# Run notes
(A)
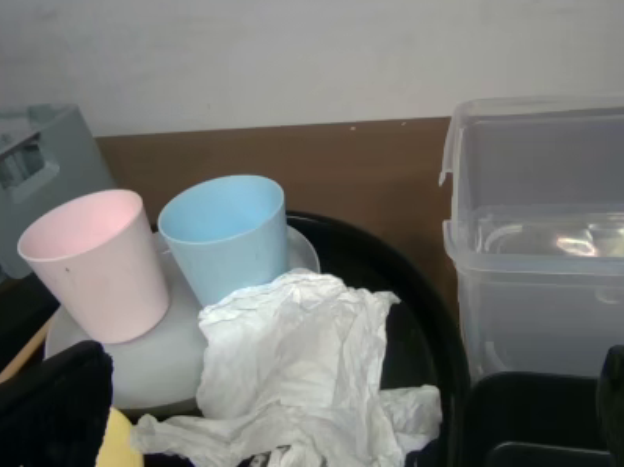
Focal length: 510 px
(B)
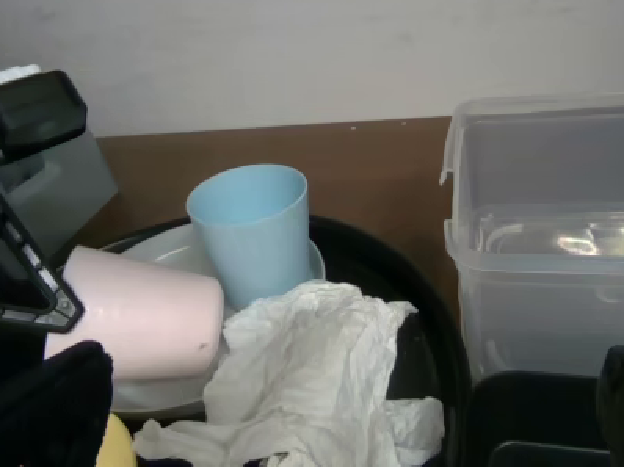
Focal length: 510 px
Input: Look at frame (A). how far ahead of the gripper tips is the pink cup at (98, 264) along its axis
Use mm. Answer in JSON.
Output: {"result_mm": 179}
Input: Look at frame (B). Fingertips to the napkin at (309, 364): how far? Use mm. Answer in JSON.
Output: {"result_mm": 152}
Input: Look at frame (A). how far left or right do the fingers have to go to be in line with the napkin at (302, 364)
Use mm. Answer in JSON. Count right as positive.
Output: {"right_mm": -24}
